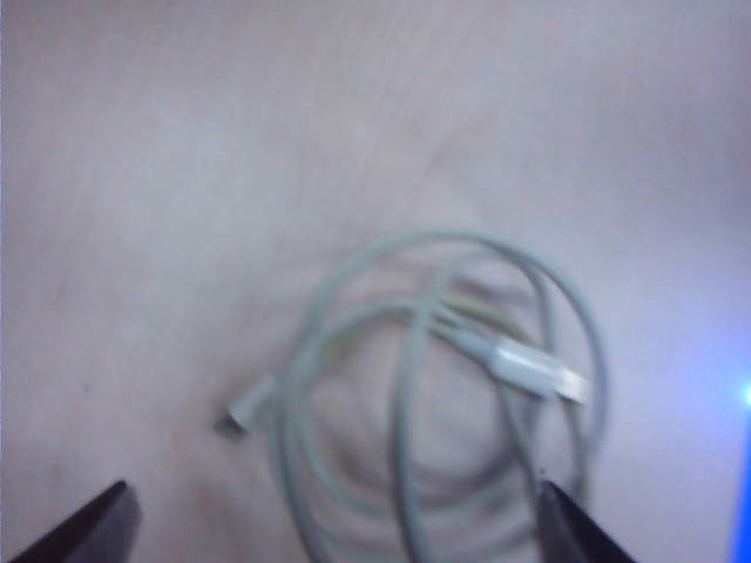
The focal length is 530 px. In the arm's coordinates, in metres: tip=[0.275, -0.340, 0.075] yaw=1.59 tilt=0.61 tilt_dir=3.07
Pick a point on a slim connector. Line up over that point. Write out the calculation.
Slim connector: at (241, 415)
Spot straight below the gripper: (338, 444)
Offset right in the image ≈ -0.025 m
Offset up in the image ≈ 0.006 m
Image right, in the arm's axes = (cos(yaw), sin(yaw)) = (cos(1.59), sin(1.59)) = (-0.019, 1.000)
Image up, in the arm's axes = (-sin(yaw), cos(yaw)) = (-1.000, -0.019)
Move = offset right * image right + offset up * image up = -0.025 * (-0.019, 1.000) + 0.006 * (-1.000, -0.019) = (-0.006, -0.025) m
Goal = tip + move = (0.275, -0.340) + (-0.006, -0.025) = (0.269, -0.365) m
Length of the move = sqrt((-0.006)^2 + (-0.025)^2) = 0.026 m
Lined up already (within 0.02 m)? 0.026 >= 0.02, so no
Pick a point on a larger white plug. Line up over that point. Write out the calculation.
Larger white plug: at (534, 370)
Spot straight below the gripper: (338, 444)
Offset right in the image ≈ 0.054 m
Offset up in the image ≈ 0.020 m
Image right, in the arm's axes = (cos(yaw), sin(yaw)) = (cos(1.59), sin(1.59)) = (-0.019, 1.000)
Image up, in the arm's axes = (-sin(yaw), cos(yaw)) = (-1.000, -0.019)
Move = offset right * image right + offset up * image up = 0.054 * (-0.019, 1.000) + 0.020 * (-1.000, -0.019) = (-0.021, 0.054) m
Goal = tip + move = (0.275, -0.340) + (-0.021, 0.054) = (0.254, -0.286) m
Length of the move = sqrt((-0.021)^2 + 0.054^2) = 0.058 m
Lined up already (within 0.02 m)? 0.058 >= 0.02, so no
